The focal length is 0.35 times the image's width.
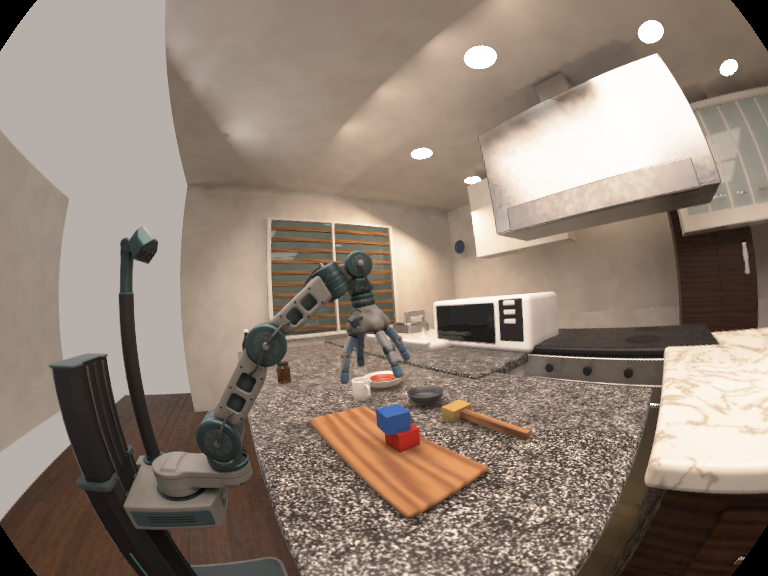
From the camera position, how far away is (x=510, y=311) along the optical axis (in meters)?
1.611

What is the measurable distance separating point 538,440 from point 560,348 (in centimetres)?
99.0

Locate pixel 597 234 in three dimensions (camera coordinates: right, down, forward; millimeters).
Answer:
(2946, -738, 2894)

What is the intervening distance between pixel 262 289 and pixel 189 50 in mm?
2981

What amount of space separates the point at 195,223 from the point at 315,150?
191.3cm

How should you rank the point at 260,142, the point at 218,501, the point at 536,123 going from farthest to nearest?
the point at 260,142
the point at 536,123
the point at 218,501

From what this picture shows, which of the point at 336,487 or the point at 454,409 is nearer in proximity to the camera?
the point at 336,487

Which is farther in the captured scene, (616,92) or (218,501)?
(616,92)

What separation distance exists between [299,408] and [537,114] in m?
2.490

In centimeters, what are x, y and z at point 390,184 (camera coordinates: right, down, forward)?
(9.9, -157.8, 394.2)

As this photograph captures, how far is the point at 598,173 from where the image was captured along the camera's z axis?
1.285 meters

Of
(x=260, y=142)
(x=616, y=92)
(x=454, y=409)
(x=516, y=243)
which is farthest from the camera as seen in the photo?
(x=516, y=243)

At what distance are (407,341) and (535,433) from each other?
5.069 feet

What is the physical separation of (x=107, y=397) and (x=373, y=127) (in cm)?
288.5

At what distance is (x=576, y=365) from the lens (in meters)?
1.237

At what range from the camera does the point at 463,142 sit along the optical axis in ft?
9.108

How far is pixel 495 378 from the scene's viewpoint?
1.219 meters

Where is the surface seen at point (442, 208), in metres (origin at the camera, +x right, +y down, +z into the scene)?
(1.167, -1.586, 5.184)

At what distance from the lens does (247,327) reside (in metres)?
3.303

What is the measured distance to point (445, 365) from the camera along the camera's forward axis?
154.0cm

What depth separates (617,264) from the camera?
2.667 metres

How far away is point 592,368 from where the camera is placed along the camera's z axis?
1.149 meters

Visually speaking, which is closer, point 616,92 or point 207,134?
point 616,92
